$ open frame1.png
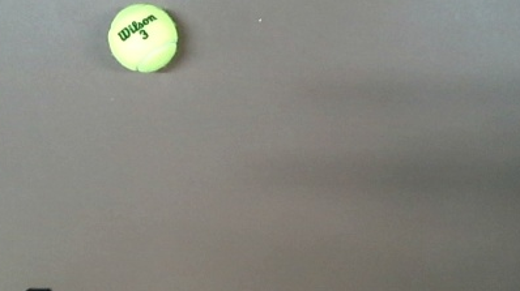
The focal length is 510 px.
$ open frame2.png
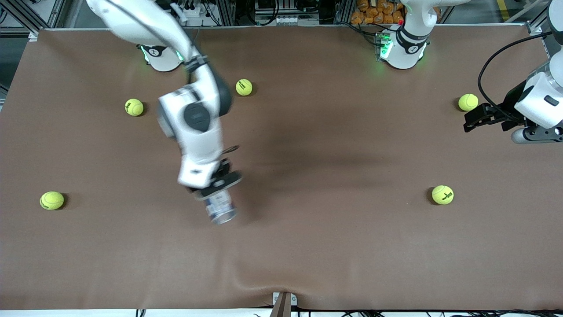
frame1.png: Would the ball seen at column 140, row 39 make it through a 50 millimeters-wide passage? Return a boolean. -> false
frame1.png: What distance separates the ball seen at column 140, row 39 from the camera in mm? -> 490 millimeters
